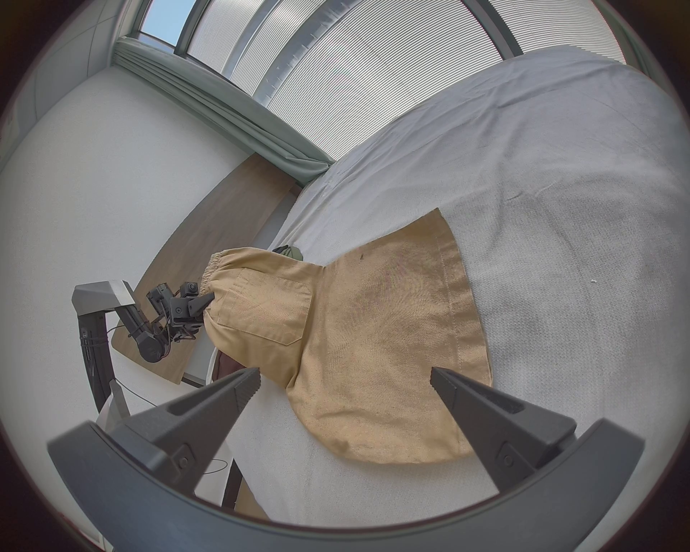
From where this photo was taken, how far away is the spot at x=300, y=117? Report lengths in cm. 94.2 centimeters
how far away is the spot at x=261, y=404 from the camera in this shot
Report lengths in cm. 28.5 centimeters
What's the camera depth reading for the spot at x=303, y=155? Report lengths in cm. 111.3 centimeters
Give the range difference of the spot at x=308, y=164 relative to the spot at x=258, y=346. Report lengths in cm. 88.7 centimeters
